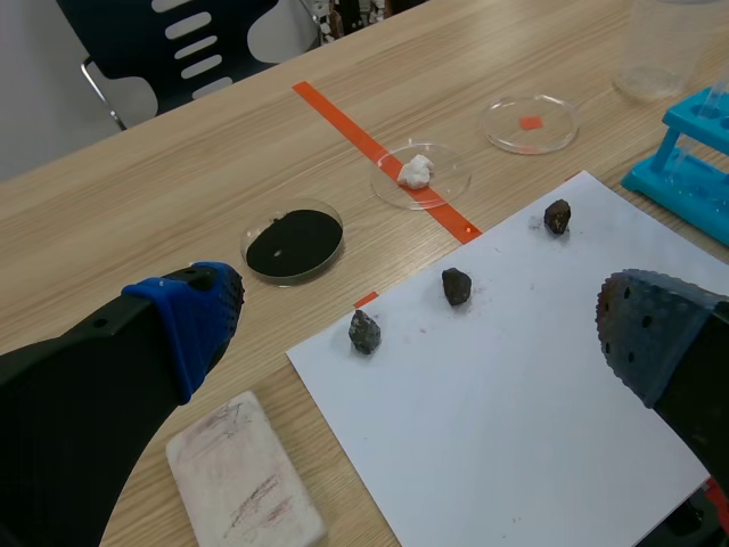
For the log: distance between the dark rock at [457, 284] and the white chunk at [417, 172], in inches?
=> 5.2 inches
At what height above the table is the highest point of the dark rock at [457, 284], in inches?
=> 0.8 inches
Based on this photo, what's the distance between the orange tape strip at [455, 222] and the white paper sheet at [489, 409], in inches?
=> 6.4 inches
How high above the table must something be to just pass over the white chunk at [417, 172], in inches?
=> 0.6 inches
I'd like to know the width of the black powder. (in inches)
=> 3.2 inches
